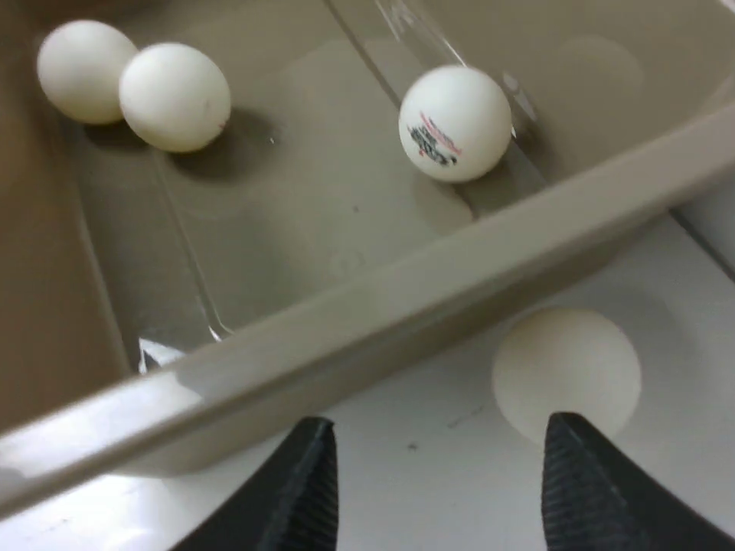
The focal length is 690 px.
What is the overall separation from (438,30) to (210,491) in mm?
206

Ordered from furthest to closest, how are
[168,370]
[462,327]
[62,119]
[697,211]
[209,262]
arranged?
1. [62,119]
2. [209,262]
3. [697,211]
4. [462,327]
5. [168,370]

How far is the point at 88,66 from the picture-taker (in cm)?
27.3

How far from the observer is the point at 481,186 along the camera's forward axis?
251mm

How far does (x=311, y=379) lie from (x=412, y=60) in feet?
0.655

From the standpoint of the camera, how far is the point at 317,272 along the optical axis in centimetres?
24.4

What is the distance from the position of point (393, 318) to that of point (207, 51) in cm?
23.1

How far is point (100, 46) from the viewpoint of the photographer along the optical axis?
0.906ft

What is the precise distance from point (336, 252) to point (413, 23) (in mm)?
121

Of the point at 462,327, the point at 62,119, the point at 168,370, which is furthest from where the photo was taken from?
the point at 62,119

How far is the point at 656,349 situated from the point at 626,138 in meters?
0.066

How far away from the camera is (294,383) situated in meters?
0.127

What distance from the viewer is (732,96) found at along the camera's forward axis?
6.21 inches

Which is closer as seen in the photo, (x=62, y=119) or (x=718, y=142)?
(x=718, y=142)

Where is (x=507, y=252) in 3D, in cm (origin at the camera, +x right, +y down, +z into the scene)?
(2.7, -0.4, 13.1)

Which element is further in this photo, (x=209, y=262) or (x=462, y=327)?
(x=209, y=262)

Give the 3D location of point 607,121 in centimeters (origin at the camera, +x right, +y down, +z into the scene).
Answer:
(7.5, -4.9, 21.5)

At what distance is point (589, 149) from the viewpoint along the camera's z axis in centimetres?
22.8

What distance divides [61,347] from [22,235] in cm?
4.5

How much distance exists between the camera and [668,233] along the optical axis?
9.12 inches

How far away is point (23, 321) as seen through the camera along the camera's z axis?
0.205 meters

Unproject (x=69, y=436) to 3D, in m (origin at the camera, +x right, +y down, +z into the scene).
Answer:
(-0.051, 0.028, 0.124)

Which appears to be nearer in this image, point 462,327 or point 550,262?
point 550,262
